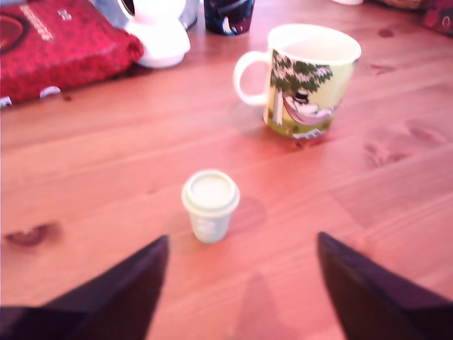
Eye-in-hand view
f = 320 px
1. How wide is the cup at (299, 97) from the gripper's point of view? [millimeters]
Looks like 93mm.
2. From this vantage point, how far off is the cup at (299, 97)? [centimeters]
Close to 27.7cm.
